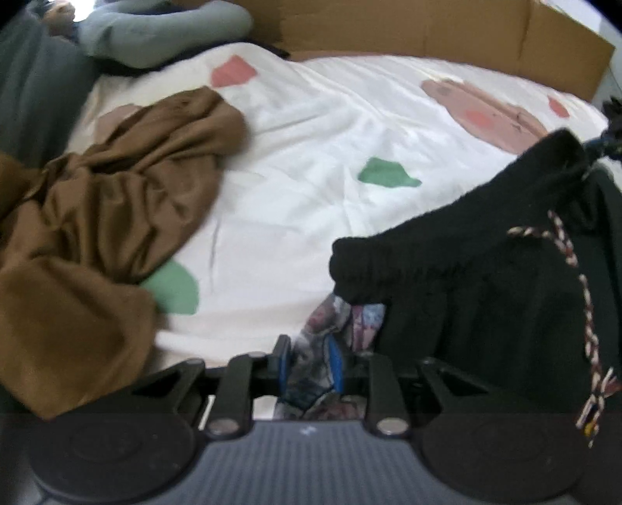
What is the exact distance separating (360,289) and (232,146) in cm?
18.0

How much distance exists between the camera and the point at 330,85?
0.34 meters

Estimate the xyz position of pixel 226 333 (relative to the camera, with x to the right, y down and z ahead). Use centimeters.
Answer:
(-5.5, 4.1, 17.5)

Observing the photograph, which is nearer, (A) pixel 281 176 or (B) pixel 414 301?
(B) pixel 414 301

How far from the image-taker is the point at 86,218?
0.552 ft

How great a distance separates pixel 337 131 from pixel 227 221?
0.505 feet

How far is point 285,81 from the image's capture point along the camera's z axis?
0.33 m

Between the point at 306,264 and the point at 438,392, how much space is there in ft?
0.46

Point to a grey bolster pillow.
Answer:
(155, 30)

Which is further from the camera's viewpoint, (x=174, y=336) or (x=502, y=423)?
(x=174, y=336)

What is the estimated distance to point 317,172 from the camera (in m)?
0.24

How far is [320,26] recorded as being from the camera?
42.0 cm

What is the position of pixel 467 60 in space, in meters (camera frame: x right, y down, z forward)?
(0.334, -0.450, 0.417)

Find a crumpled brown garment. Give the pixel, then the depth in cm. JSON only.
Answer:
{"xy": [104, 217], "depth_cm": 17.9}

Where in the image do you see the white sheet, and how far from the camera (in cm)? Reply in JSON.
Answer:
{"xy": [311, 128], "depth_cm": 27.8}

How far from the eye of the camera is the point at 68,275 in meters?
0.15

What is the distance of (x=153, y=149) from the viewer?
0.22 m

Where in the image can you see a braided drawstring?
(589, 328)

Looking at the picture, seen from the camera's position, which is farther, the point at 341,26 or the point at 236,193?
the point at 341,26

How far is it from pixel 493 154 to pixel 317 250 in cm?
23.6

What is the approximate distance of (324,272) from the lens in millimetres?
191
